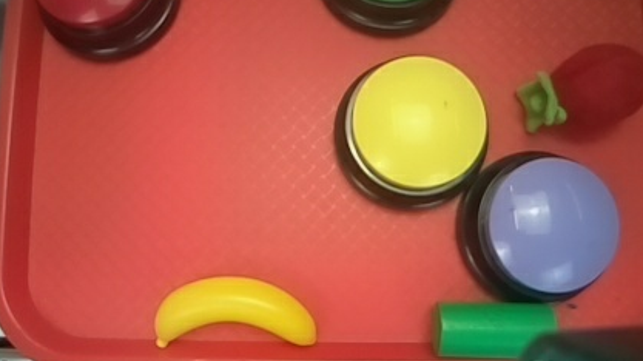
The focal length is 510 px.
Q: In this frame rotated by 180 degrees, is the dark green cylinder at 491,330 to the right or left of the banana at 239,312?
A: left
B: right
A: A
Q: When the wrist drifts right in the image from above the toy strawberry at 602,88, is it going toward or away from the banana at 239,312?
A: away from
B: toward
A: A
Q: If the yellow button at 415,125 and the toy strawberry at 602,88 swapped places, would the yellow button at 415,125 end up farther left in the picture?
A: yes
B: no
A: B
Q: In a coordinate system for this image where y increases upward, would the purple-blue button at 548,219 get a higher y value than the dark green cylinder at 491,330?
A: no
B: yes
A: B
